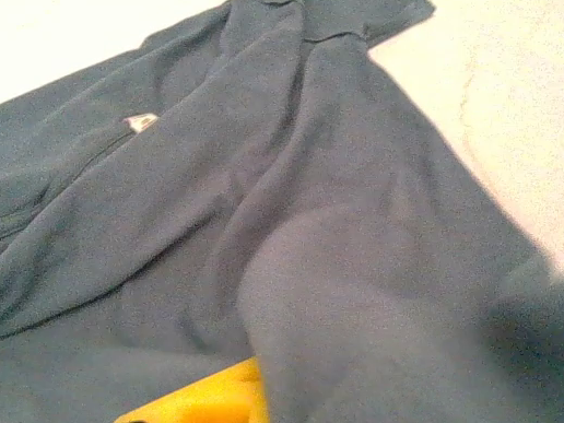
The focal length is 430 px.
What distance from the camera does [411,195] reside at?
307 mm

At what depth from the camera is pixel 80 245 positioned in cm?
26.0

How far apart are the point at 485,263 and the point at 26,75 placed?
0.393 metres

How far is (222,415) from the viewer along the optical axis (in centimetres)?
7.2

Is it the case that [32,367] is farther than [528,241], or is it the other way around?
[528,241]

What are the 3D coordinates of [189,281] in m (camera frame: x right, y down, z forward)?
(-0.057, 0.043, 0.263)

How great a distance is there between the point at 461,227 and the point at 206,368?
7.43 inches

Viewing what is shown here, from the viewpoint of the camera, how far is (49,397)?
21.8cm

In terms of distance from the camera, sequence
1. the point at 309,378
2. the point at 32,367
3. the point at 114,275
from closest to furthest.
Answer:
the point at 309,378 → the point at 32,367 → the point at 114,275

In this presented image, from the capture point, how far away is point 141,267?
0.262m

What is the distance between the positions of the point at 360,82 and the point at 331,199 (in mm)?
132

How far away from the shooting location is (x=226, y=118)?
335 millimetres

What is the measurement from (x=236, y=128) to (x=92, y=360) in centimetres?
19.1

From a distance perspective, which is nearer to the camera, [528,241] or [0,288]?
[0,288]

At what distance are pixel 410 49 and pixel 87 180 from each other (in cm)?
31.3

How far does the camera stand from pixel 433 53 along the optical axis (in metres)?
0.409

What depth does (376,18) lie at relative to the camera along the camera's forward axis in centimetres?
43.3

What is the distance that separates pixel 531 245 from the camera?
28.1 centimetres

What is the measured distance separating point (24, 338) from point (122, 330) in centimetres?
5.5

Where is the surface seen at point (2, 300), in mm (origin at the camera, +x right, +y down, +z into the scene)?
(-155, 49, 235)

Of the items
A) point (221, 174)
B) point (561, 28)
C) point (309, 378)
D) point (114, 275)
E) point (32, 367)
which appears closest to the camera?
point (309, 378)

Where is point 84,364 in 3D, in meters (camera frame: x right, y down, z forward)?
(-0.107, 0.083, 0.231)

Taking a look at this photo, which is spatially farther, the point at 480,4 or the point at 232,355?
the point at 480,4
